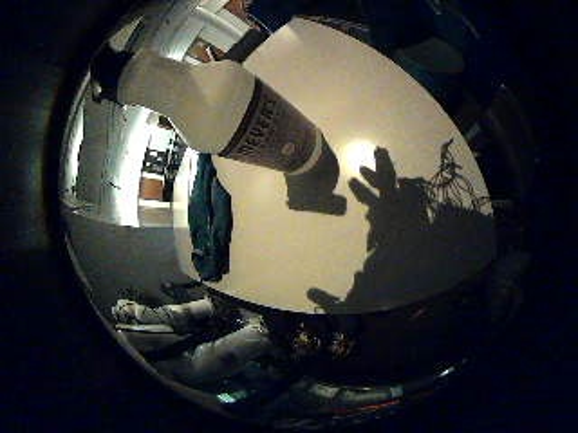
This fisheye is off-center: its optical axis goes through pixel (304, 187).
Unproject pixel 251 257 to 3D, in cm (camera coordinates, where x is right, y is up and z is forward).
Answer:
(-10.4, -14.7, 22.8)

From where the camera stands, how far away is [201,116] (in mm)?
66

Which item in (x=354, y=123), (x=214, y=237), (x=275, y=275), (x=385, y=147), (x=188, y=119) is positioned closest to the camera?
(x=188, y=119)

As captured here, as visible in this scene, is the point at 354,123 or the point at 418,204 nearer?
the point at 418,204

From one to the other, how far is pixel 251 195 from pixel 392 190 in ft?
0.752

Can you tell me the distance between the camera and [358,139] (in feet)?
0.508

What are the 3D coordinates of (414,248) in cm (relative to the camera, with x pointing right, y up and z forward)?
(10.9, -6.9, 10.5)

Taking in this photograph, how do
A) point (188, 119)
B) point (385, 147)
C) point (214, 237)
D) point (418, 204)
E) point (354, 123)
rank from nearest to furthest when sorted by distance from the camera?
point (188, 119) < point (418, 204) < point (385, 147) < point (354, 123) < point (214, 237)

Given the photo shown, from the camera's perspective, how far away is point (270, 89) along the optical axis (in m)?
0.098

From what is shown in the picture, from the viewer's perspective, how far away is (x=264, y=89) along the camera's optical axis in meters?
0.090

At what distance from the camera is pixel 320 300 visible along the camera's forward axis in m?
0.146

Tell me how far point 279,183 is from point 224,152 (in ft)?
0.399

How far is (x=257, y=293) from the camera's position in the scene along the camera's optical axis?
0.209 metres

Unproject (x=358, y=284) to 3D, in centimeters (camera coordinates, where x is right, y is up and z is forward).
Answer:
(6.0, -12.1, 12.7)

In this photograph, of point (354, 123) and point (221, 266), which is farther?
point (221, 266)

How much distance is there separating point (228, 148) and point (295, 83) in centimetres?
22.1

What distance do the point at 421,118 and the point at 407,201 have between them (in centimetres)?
9.6

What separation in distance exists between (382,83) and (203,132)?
0.209 m

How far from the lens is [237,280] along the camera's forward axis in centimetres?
24.8

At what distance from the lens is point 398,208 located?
12.2 cm

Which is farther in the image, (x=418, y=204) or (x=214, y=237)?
(x=214, y=237)

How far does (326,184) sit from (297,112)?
9.1 cm

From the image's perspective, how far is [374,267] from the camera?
12.2cm
